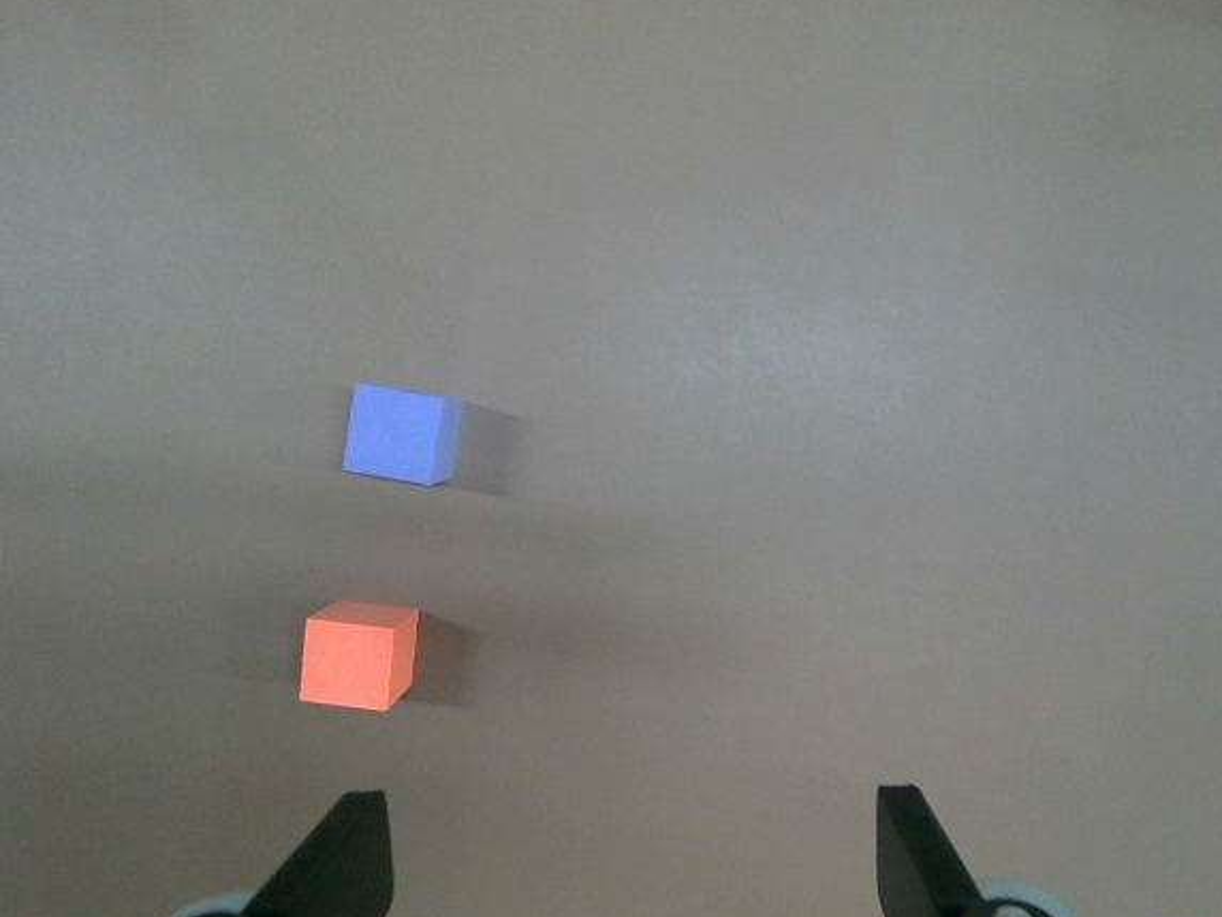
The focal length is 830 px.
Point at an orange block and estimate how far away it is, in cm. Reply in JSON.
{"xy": [357, 646], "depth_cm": 57.5}
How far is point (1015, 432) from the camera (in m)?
0.628
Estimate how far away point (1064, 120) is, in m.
0.604
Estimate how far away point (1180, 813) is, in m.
0.664
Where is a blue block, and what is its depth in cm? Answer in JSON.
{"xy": [406, 432], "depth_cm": 55.9}
